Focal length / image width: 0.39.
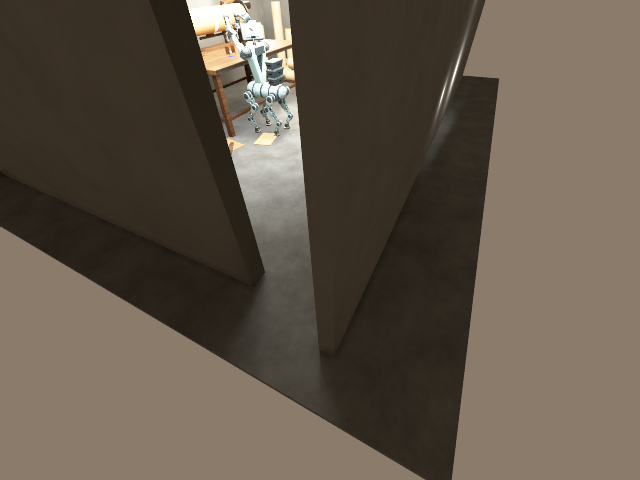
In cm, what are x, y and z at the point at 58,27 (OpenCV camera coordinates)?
(-111.0, -90.2, 111.4)

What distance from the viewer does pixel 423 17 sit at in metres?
1.041

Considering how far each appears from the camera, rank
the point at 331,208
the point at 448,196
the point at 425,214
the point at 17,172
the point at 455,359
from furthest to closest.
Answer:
the point at 17,172 > the point at 448,196 > the point at 425,214 > the point at 455,359 > the point at 331,208

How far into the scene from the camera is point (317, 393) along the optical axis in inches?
56.63

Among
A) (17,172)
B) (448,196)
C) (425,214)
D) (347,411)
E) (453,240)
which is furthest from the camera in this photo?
(17,172)

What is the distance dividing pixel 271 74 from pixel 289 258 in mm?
2539

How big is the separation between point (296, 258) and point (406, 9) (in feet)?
5.402

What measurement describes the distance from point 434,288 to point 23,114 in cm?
316.3

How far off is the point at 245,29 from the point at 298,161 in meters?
1.723

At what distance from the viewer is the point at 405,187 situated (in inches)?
89.42

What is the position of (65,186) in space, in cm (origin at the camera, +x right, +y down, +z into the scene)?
(-238.6, -50.2, 246.2)

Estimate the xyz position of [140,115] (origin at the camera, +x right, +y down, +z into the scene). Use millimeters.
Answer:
(-852, -591, 1246)

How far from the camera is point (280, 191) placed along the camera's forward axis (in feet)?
9.263

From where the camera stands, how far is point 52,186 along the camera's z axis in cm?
265.4

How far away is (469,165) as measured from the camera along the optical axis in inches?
120.90

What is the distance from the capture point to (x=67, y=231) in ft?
8.115

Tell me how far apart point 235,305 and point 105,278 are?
1118 mm

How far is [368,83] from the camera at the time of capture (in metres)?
0.716

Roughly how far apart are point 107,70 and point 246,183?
1.815 m

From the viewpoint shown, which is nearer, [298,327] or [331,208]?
[331,208]

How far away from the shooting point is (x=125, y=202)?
6.683ft

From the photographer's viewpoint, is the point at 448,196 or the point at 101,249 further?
the point at 448,196

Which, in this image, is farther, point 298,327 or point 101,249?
point 101,249
